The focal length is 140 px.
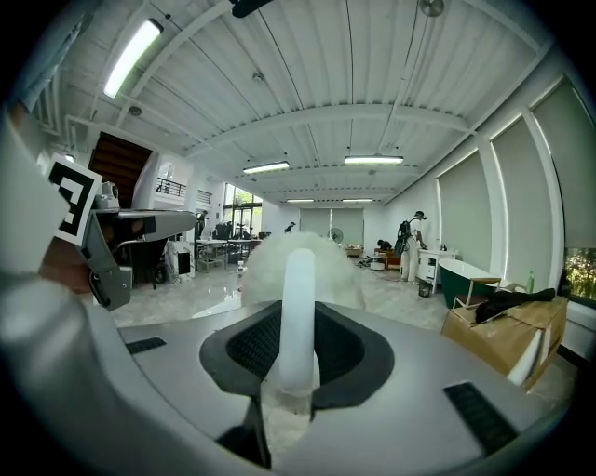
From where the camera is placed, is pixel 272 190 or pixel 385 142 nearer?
pixel 385 142

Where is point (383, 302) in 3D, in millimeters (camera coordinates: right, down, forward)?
(1387, 1176, 1923)

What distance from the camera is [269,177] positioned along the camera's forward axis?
3.97m

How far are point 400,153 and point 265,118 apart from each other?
2.83 meters

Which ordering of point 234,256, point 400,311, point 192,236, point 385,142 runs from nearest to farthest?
point 400,311 → point 385,142 → point 192,236 → point 234,256

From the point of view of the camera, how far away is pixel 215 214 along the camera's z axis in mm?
5229

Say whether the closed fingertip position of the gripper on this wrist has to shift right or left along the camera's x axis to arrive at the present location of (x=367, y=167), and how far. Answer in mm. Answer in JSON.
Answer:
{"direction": "right", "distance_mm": 1768}

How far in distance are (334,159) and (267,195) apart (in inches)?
107.19

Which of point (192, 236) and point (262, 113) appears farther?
point (192, 236)

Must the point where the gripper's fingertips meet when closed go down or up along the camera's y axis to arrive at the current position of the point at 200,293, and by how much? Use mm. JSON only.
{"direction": "down", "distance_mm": 1010}

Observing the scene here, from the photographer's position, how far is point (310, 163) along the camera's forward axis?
3377 millimetres

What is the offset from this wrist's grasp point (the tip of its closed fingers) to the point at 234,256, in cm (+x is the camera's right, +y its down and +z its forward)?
(-210.2, 79.6, 425.2)

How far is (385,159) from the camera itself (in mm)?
2262

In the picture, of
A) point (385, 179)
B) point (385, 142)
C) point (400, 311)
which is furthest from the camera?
point (385, 179)

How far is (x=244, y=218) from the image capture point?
17.362 ft

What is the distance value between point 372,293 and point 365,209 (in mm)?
3374

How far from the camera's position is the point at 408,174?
2868 millimetres

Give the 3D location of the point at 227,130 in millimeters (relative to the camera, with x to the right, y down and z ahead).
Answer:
(-1305, -1863, 2114)

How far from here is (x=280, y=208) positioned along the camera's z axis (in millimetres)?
5283

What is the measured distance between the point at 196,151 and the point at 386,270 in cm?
596.5

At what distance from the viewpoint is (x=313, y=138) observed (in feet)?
7.84

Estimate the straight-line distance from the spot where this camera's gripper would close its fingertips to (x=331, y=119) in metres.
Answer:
2.31

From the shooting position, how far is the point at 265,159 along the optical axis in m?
3.25

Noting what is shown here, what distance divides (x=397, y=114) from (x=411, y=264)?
299.4 cm

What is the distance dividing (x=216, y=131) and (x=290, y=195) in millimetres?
3166

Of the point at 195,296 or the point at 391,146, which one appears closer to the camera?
the point at 195,296

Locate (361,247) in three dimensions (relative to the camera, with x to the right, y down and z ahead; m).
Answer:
(2.353, 0.635, 4.870)
